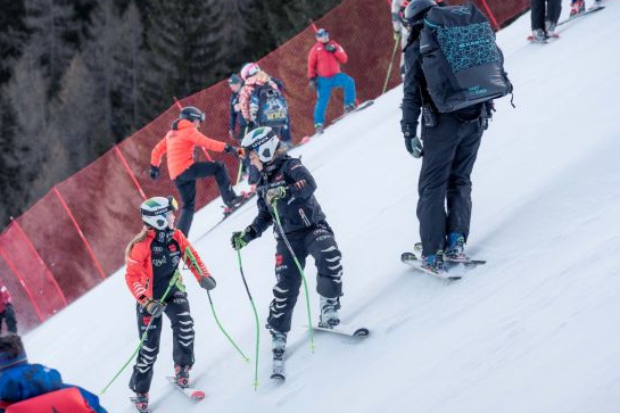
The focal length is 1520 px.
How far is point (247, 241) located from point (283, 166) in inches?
26.9

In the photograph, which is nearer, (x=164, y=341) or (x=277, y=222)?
(x=277, y=222)

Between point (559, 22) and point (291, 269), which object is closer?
point (291, 269)

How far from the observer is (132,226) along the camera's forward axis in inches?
1183

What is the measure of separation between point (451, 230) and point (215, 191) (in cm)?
1989

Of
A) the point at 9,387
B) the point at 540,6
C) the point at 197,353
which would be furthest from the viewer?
the point at 540,6

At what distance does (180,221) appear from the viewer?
69.0ft

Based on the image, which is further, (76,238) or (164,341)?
(76,238)

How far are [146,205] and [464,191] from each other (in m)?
3.09

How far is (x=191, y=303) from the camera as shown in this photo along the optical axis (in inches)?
736

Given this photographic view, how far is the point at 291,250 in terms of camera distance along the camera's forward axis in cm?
1142

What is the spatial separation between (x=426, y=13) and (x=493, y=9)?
18468 millimetres

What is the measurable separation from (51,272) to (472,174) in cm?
1670

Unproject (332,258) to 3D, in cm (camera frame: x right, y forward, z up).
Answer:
(17, 1130, -39)

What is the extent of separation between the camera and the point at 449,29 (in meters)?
10.4

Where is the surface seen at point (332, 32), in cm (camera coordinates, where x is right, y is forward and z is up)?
(46, 3071, 351)

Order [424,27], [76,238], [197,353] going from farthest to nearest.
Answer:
1. [76,238]
2. [197,353]
3. [424,27]

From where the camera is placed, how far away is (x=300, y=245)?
38.2ft

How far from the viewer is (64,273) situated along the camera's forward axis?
30.6m

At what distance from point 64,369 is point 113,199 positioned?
10.5 meters

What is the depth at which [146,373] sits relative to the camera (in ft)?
44.0

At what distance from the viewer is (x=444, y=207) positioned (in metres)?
11.0

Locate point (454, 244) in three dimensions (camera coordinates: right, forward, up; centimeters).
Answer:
(109, 1143, -28)
